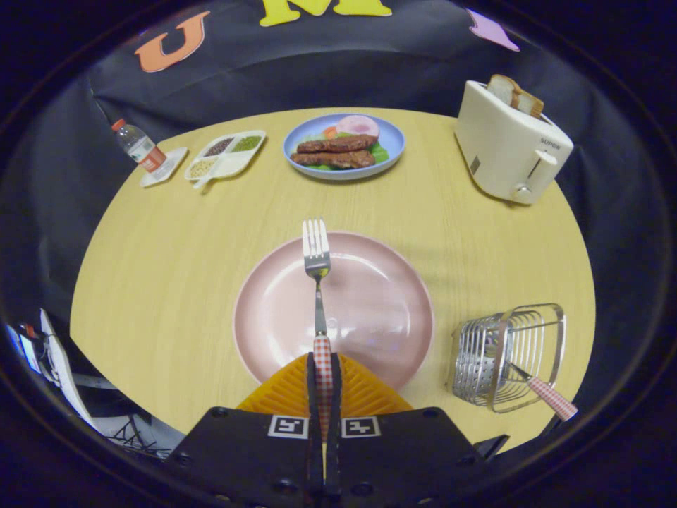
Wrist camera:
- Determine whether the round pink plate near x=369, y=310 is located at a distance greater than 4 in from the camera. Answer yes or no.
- yes
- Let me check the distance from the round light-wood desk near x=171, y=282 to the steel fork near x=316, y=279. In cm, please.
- 24.5 cm
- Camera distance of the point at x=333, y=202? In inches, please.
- 12.2 in
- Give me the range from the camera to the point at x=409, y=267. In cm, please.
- 22.4 cm
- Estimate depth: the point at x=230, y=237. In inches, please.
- 11.5 in
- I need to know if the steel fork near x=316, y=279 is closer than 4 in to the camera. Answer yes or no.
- no
